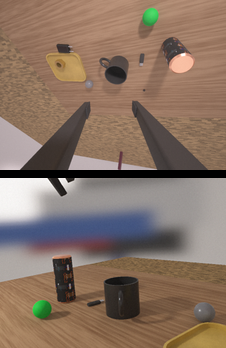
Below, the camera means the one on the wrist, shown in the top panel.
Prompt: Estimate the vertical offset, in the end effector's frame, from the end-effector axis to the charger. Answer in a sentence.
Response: In the gripper's frame, the charger sits relative to its pointing line, up or down, at 9.3 cm up.

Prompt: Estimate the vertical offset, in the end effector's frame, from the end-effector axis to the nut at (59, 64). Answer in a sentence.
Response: In the gripper's frame, the nut at (59, 64) sits relative to its pointing line, up or down, at 2.3 cm up.

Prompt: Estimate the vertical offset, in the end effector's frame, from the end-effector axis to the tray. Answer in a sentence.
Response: In the gripper's frame, the tray sits relative to its pointing line, up or down, at 0.9 cm up.

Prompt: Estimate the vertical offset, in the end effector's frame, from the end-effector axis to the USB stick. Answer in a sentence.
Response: In the gripper's frame, the USB stick sits relative to its pointing line, up or down, at 5.2 cm up.

